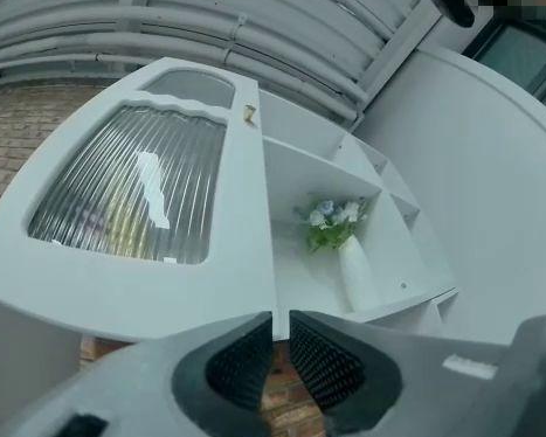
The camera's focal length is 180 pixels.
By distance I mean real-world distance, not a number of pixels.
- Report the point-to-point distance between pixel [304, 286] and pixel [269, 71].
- 115.7 centimeters.
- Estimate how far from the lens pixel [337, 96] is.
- 134.5 centimeters.
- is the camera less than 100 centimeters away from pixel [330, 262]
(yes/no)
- Yes.
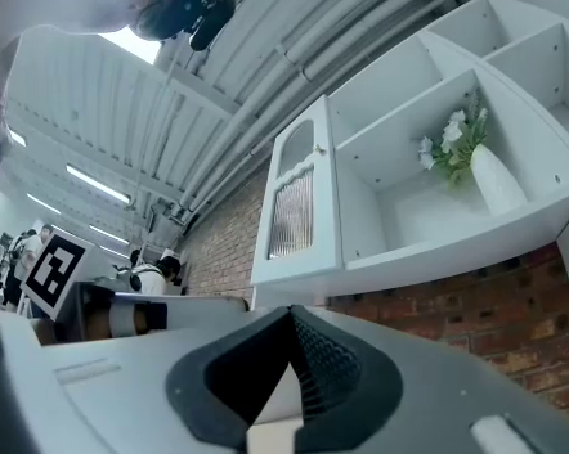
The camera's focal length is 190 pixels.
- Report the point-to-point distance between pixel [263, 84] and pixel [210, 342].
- 145.4 centimeters.
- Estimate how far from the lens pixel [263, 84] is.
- 111.5 centimeters.
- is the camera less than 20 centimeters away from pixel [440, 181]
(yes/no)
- No.
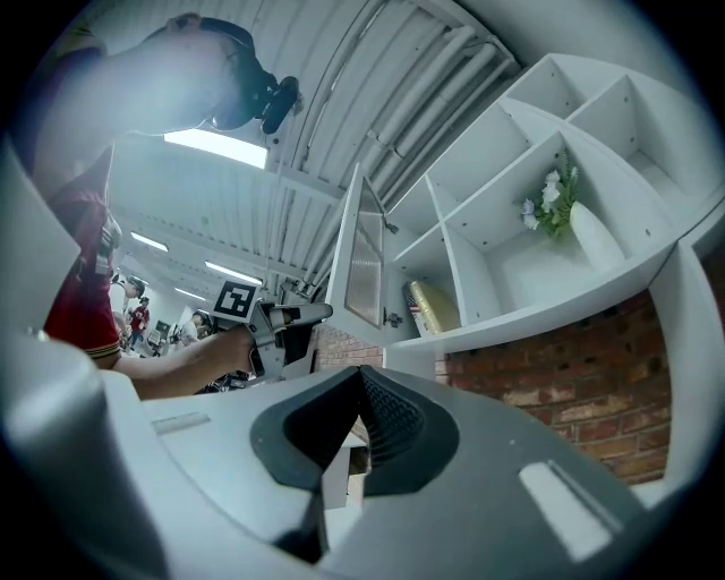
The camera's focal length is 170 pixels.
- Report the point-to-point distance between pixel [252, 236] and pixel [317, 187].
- 158.1 centimeters.
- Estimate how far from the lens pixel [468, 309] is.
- 33.3 centimeters.
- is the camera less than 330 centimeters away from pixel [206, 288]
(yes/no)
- No.
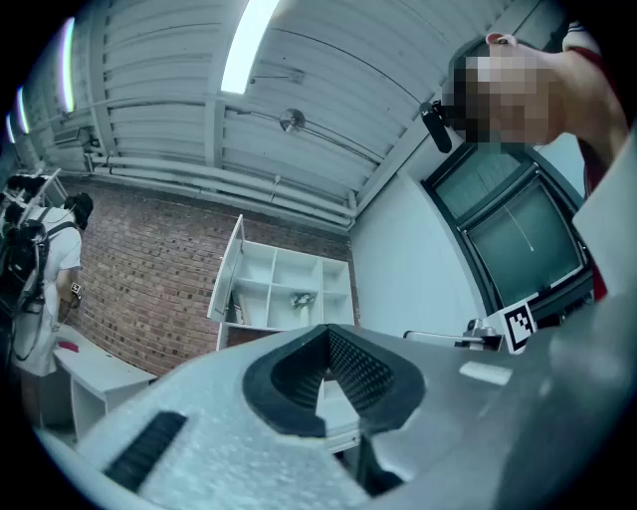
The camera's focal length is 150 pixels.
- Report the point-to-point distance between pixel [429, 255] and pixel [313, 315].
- 105.4 centimeters.
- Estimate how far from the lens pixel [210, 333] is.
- 94.3 centimeters.
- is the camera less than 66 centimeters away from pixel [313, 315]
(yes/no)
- No.
